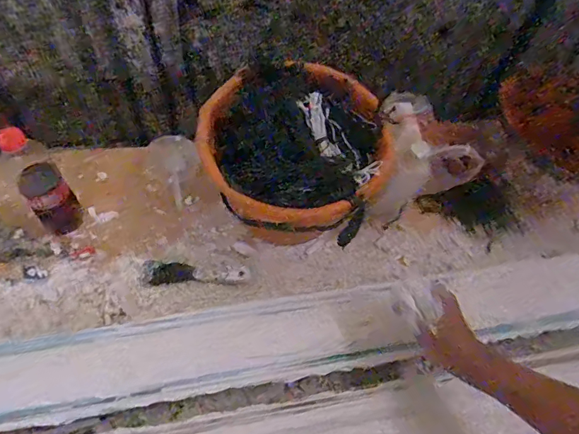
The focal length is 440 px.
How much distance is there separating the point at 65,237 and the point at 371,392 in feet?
1.758

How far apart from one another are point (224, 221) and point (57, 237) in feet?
0.911

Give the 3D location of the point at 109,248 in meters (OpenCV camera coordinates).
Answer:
(-0.303, 0.053, 0.732)

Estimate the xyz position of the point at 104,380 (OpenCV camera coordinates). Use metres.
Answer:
(-0.253, 0.223, 0.599)

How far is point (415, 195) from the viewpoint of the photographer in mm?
772

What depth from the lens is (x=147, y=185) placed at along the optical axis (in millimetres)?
790

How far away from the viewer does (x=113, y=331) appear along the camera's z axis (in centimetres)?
63.3

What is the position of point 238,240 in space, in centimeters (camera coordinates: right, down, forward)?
(-8.9, 4.0, 75.9)

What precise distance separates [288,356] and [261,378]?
0.048 meters

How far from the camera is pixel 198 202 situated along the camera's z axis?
77.7 cm

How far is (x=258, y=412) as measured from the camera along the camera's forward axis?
0.590m

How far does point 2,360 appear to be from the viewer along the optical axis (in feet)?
1.966

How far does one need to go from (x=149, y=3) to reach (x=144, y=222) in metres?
0.578

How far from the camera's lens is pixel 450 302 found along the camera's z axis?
0.562m

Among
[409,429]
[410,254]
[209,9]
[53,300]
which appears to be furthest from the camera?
[209,9]

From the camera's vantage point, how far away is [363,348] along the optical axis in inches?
24.84

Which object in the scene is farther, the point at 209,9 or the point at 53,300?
the point at 209,9

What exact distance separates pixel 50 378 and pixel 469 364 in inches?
21.31

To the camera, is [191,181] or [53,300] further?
[191,181]

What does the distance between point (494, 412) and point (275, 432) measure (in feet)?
0.901

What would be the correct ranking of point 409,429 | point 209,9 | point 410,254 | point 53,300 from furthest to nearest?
point 209,9 > point 410,254 > point 53,300 > point 409,429

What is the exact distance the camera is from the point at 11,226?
27.34 inches

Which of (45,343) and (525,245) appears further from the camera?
(525,245)
